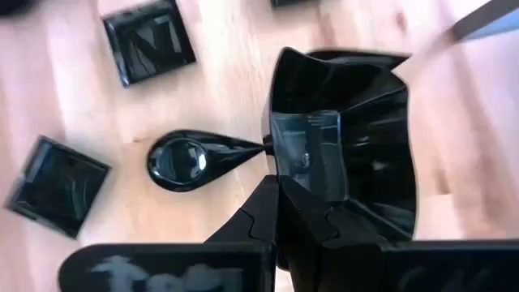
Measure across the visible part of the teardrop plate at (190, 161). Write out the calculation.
Real span ≈ 4.3 cm
Edge pixels: (191, 129), (215, 178)
Span in the image = √((215 - 191)² + (178 - 129)²) = 55 px
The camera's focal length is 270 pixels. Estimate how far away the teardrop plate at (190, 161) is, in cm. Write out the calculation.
Distance = focal length · real span / span in the image = 270 · 4.3 / 55 = 21.1 cm
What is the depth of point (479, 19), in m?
0.205
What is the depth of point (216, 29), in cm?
23.0
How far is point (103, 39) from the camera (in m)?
0.228
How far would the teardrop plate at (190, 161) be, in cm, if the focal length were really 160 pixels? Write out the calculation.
Distance = focal length · real span / span in the image = 160 · 4.3 / 55 = 12.5 cm
